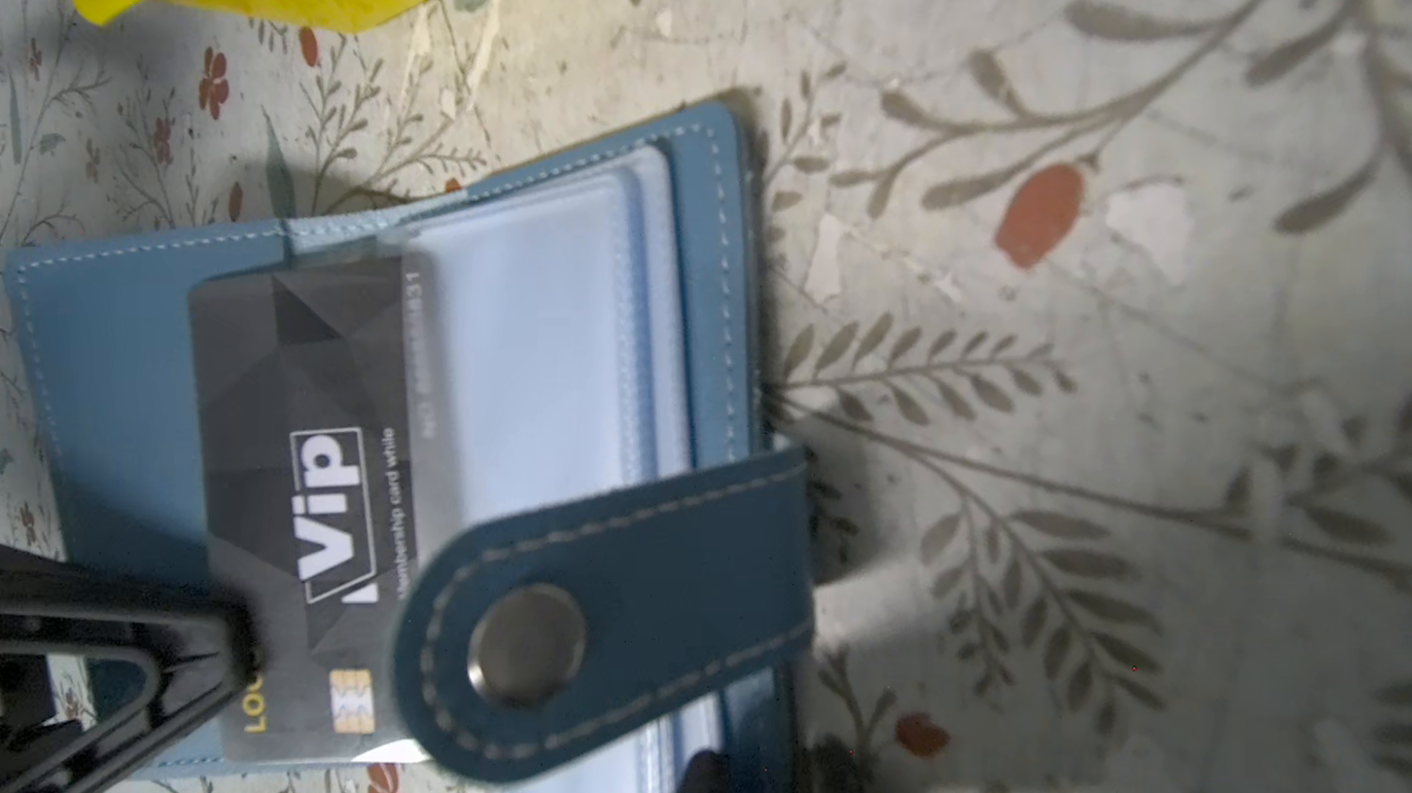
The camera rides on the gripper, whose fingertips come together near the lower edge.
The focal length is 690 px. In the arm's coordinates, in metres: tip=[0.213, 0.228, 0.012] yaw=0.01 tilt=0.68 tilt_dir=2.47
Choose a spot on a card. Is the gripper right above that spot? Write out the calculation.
Card: at (303, 433)
Going straight down, the gripper lands at: (775, 791)
Gap right in the image ≈ -0.083 m
Gap up in the image ≈ 0.043 m
Image right, in the arm's axes = (cos(yaw), sin(yaw)) = (cos(0.01), sin(0.01)) = (1.000, 0.010)
Image up, in the arm's axes = (-sin(yaw), cos(yaw)) = (-0.010, 1.000)
Move = gap right * image right + gap up * image up = -0.083 * (1.000, 0.010) + 0.043 * (-0.010, 1.000) = (-0.083, 0.042) m
Target = tip + move = (0.213, 0.228) + (-0.083, 0.042) = (0.130, 0.270) m
Length of the move = sqrt((-0.083)^2 + 0.042^2) = 0.093 m
Lined up (within 0.02 m)? 0.093 >= 0.02, so no
